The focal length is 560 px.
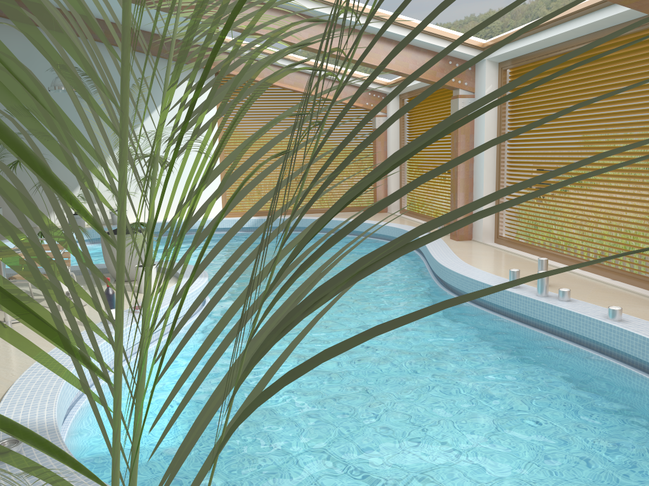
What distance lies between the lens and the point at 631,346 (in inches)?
186

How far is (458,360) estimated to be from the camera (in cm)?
506

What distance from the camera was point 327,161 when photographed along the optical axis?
0.32m

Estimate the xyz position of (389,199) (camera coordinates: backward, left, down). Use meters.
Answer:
(-0.26, -0.03, -0.02)

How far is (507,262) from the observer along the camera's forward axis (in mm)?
8057

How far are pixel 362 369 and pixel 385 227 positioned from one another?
708 centimetres

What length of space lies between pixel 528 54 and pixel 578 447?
6503 millimetres

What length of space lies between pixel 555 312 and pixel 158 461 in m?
3.94

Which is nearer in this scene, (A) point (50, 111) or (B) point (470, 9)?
(A) point (50, 111)

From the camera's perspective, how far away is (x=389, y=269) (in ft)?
29.6

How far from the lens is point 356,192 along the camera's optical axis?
28 cm

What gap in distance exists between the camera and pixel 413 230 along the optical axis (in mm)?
244

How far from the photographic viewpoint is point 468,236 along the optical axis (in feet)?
32.9

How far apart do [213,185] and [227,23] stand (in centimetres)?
1419

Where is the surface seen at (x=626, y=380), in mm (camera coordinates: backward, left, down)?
(-4534, -2436, 1112)

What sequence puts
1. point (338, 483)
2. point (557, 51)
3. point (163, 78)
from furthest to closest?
1. point (163, 78)
2. point (557, 51)
3. point (338, 483)

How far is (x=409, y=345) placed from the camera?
5490 millimetres

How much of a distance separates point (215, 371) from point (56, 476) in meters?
4.79

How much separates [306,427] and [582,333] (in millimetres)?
2896

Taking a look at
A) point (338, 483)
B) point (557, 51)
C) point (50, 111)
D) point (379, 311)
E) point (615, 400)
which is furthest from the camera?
point (557, 51)

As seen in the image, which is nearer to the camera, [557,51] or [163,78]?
[557,51]

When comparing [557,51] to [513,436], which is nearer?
[513,436]

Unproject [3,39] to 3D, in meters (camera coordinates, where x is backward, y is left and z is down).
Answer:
(-12.81, 7.31, -4.64)
